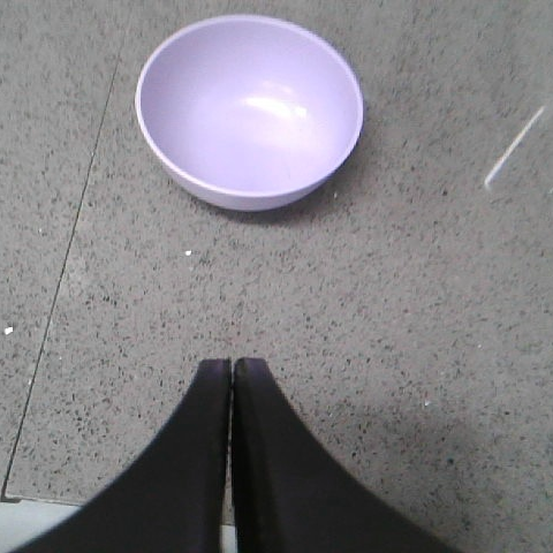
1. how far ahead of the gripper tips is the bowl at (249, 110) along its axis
The bowl at (249, 110): 30 cm.
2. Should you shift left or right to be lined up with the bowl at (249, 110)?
Looks like right.
